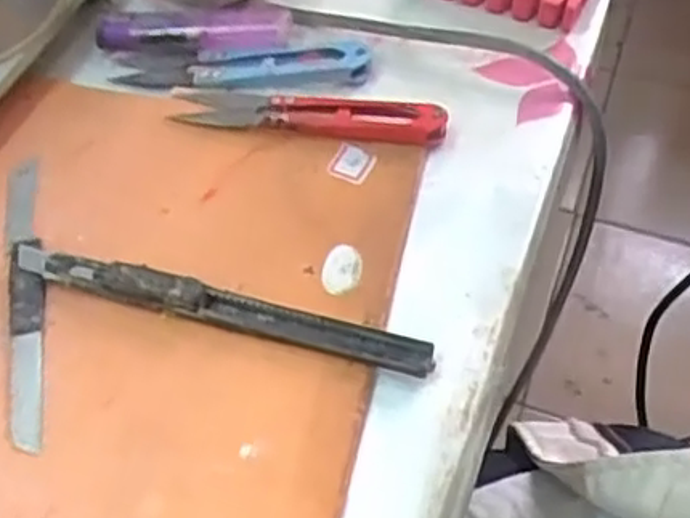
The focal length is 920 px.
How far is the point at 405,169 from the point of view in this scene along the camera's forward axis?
32.9cm

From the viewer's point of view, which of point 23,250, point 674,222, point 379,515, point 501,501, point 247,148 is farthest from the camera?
point 674,222

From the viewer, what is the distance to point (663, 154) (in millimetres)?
1287

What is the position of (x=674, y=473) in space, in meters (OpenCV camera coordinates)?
(0.114, 0.074, 0.324)

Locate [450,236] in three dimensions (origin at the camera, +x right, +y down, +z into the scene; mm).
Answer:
(35, -8, 311)

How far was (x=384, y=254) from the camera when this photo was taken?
0.306m

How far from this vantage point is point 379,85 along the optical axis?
0.363 meters

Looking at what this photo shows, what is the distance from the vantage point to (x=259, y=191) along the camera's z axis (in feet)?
1.060

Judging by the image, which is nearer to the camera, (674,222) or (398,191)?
(398,191)

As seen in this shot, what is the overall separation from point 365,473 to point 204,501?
0.045 meters

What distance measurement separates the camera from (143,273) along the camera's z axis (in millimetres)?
288

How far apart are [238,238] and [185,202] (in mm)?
24

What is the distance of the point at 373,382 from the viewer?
0.275 m

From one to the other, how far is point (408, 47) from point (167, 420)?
185 millimetres

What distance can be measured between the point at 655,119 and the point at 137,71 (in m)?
1.075

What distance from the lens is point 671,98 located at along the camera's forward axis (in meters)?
1.304

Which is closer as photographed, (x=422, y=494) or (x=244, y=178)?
(x=422, y=494)

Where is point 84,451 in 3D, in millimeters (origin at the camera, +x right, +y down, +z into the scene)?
(-74, 54, 261)

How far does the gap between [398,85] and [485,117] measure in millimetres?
38

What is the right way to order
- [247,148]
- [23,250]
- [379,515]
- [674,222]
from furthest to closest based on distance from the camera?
[674,222] → [247,148] → [23,250] → [379,515]

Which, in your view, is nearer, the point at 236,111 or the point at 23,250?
the point at 23,250

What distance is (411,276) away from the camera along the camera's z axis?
30.0 centimetres

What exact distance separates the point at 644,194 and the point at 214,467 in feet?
3.779
